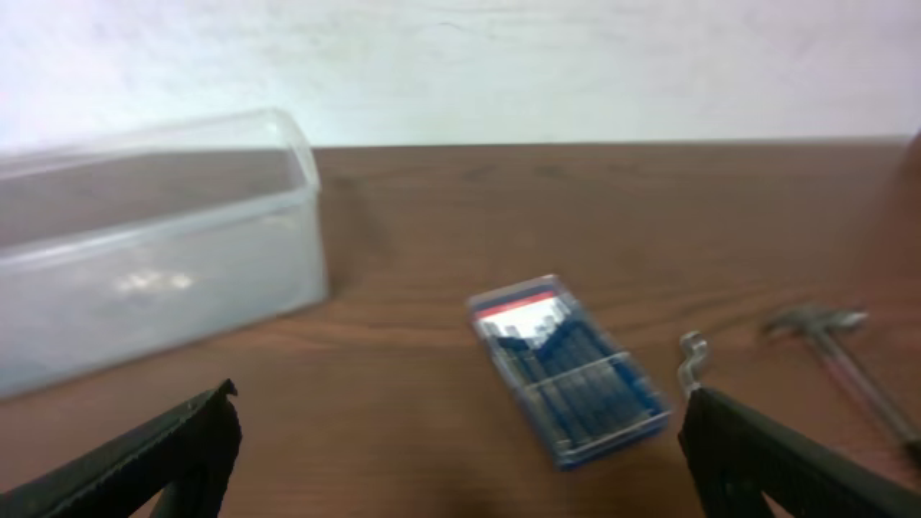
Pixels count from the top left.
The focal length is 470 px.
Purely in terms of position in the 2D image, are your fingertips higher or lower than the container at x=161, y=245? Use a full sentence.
The fingertips are lower in the 2D image.
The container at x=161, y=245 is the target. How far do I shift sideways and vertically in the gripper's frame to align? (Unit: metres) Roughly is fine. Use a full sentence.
The gripper should go 0.17 metres to the left and 0.03 metres down.
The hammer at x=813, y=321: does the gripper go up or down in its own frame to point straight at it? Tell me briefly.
Go down.
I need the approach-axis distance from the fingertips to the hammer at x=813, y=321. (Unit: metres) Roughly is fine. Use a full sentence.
Along the gripper's pointing direction, the hammer at x=813, y=321 lies ahead of the fingertips by 0.20 metres.
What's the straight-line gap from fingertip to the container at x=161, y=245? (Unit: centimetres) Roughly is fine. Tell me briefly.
The container at x=161, y=245 lies roughly 25 centimetres from the fingertips.
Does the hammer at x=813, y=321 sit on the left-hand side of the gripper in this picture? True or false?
False.
